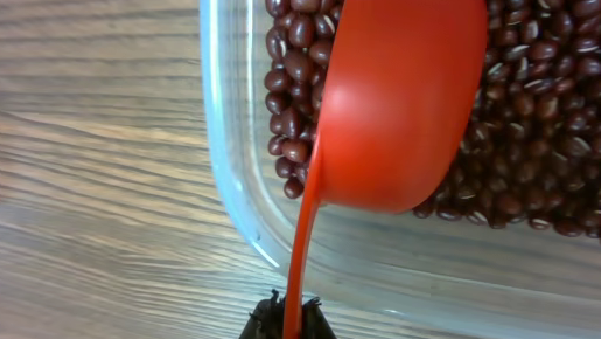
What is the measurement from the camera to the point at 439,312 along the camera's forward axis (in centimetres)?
17.6

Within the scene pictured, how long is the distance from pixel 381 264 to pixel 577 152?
9.2 cm

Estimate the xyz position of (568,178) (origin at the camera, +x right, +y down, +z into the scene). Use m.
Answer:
(0.080, 0.003, 0.113)

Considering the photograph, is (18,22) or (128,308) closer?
(18,22)

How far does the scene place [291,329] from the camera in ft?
0.238

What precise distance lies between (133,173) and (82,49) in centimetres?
6.2

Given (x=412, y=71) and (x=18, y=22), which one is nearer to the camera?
(x=412, y=71)

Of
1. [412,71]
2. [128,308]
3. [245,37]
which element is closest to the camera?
[412,71]

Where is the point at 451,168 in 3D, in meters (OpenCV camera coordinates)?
(0.047, 0.000, 0.120)

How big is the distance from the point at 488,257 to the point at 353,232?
0.192ft

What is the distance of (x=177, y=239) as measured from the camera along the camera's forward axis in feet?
0.652

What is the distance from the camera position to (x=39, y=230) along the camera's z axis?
222mm

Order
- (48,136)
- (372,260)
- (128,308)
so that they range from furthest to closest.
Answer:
(128,308) → (48,136) → (372,260)

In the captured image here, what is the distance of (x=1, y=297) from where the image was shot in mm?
252

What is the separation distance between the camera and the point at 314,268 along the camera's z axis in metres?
0.184

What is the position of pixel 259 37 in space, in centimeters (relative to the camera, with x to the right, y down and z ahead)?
(-1.6, -5.2, 15.1)

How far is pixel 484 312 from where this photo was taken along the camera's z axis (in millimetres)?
170

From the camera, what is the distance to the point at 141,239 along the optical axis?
0.672 ft

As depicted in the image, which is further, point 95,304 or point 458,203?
point 95,304

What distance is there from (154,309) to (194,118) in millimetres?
122

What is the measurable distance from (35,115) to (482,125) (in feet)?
0.683

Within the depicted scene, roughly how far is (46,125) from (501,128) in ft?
0.686

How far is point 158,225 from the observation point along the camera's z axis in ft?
0.652
